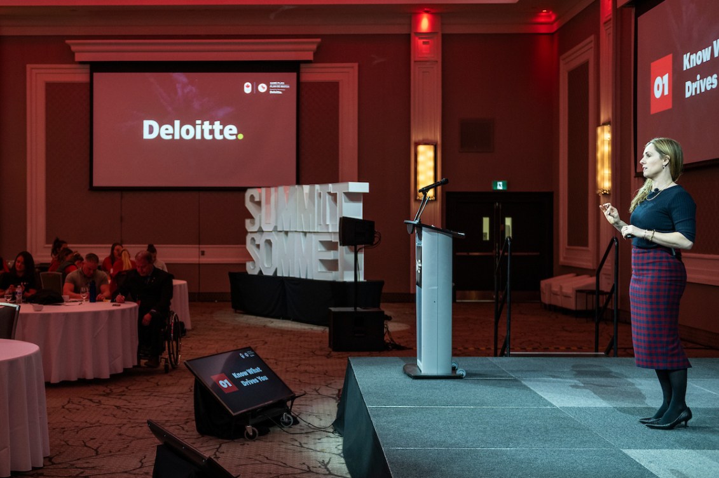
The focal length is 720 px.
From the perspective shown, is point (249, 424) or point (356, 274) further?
point (356, 274)

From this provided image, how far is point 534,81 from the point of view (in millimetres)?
13422

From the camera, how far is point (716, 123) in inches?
294

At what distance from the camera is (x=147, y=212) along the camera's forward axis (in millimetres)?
13344

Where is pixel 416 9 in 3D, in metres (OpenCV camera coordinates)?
(1.02, -4.10, 12.88)

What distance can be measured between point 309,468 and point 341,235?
448cm

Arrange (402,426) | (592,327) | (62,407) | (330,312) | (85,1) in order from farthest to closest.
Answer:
(85,1) → (592,327) → (330,312) → (62,407) → (402,426)

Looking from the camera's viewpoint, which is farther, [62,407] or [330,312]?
[330,312]

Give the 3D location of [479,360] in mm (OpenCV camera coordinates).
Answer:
(929, 944, 5598)

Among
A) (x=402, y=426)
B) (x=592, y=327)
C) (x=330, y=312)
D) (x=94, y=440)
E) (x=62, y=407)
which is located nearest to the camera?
(x=402, y=426)

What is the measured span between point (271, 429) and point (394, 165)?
354 inches

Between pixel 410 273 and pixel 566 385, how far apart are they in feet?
28.6

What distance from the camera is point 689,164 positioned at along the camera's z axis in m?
8.09

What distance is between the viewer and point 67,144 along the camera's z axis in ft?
43.8

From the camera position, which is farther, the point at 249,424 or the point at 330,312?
the point at 330,312

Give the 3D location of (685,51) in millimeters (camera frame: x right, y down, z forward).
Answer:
(3606, -2080, 7961)

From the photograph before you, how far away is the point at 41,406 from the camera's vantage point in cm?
410

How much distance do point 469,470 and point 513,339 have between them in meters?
6.16

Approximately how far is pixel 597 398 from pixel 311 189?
687cm

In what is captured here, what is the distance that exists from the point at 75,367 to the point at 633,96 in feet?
24.2

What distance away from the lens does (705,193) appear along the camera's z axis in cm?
814

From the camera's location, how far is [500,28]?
1334 centimetres

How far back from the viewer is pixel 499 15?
43.3 ft
